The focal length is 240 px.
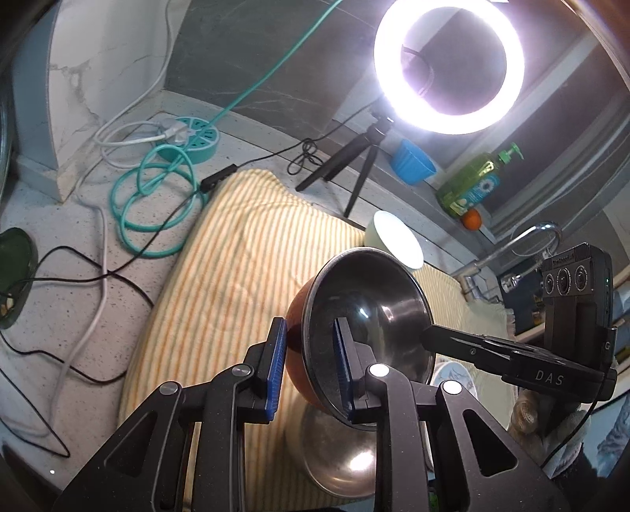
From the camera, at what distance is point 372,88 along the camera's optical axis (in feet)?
1.433

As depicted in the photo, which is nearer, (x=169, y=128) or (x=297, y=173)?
(x=169, y=128)

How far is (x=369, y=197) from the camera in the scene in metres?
0.532

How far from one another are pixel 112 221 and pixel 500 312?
3.149 feet

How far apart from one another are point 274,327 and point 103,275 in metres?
0.227

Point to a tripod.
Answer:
(449,62)

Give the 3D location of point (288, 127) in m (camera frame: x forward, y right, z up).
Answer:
(0.425, -0.046, 0.267)

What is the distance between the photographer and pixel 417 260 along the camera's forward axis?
1.168 ft

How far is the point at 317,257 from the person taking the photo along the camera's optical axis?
0.333 meters

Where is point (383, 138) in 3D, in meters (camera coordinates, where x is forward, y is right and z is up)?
(0.340, 0.115, 0.199)

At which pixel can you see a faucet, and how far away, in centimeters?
(508,248), 41.5 centimeters

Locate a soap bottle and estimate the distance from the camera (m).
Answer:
(473, 185), 0.482 m

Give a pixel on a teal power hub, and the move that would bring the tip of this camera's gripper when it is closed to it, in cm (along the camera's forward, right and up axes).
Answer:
(192,138), offset (20.4, -20.1, 24.5)

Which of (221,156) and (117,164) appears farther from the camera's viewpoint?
(221,156)

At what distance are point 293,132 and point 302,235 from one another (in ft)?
0.793

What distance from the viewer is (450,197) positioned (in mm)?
545

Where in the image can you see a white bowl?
(394, 237)

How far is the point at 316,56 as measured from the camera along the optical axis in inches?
11.87

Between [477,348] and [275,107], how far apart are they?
1.563ft

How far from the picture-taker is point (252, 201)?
12.61 inches

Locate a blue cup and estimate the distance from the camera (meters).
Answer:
[413, 161], 0.464 meters

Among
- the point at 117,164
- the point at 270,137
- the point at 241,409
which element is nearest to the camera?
the point at 241,409

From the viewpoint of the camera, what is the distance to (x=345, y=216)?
466 millimetres
